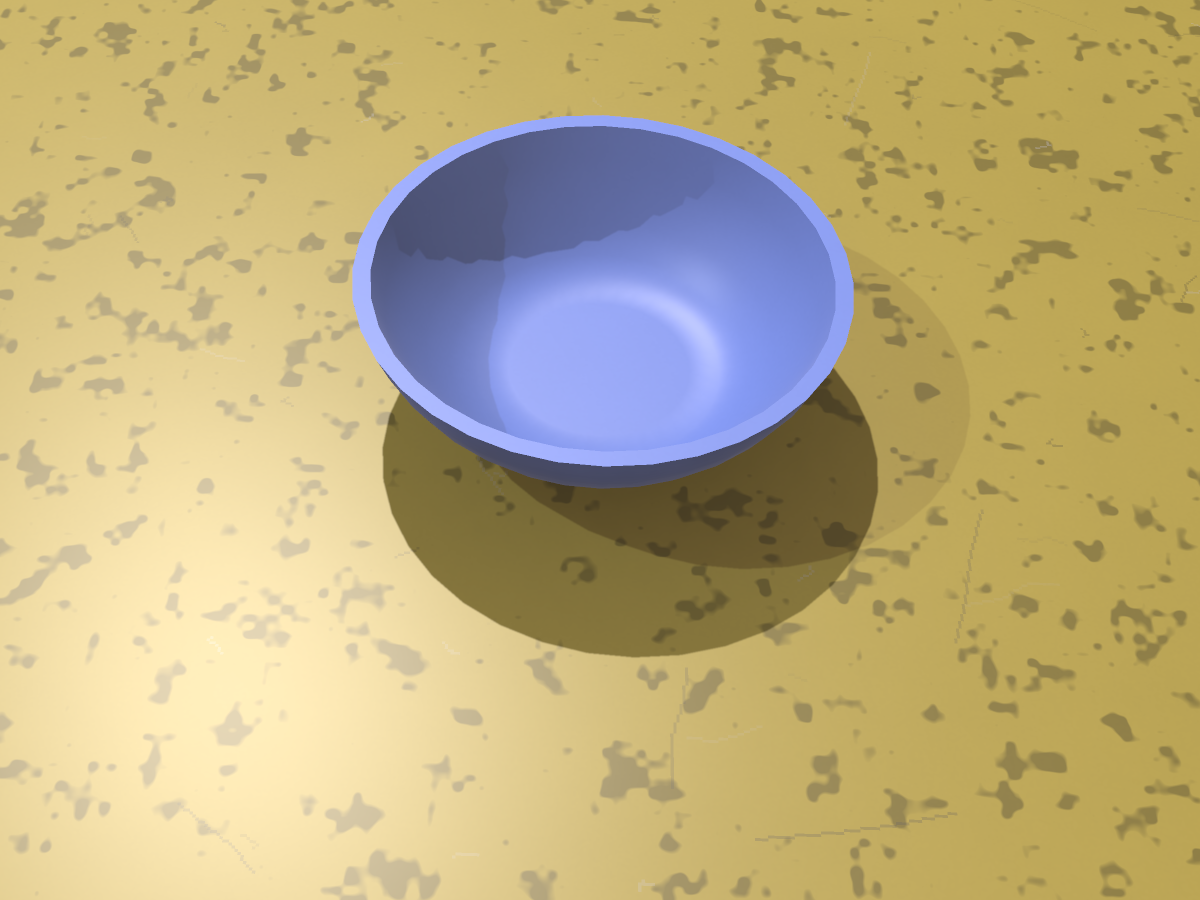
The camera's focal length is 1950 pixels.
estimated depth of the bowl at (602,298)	35.3 cm
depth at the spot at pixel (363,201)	37.3 cm
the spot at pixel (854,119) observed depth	39.5 cm
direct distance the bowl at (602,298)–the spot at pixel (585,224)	1.4 cm
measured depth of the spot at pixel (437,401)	30.5 cm
